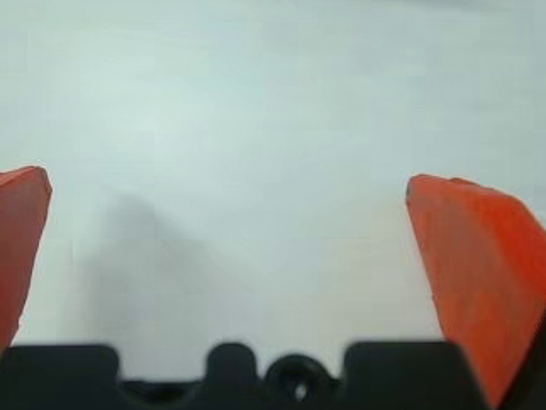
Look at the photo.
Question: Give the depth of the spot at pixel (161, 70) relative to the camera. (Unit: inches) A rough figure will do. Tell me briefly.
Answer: About 6 inches from the camera.

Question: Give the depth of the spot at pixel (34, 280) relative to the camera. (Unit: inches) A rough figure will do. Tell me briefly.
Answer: About 5 inches from the camera.

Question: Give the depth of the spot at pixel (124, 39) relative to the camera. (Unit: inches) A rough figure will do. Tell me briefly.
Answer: About 6 inches from the camera.

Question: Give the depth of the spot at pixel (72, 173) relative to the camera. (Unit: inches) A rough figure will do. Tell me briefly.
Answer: About 5 inches from the camera.

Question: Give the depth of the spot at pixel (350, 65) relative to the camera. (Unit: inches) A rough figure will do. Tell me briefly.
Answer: About 6 inches from the camera.

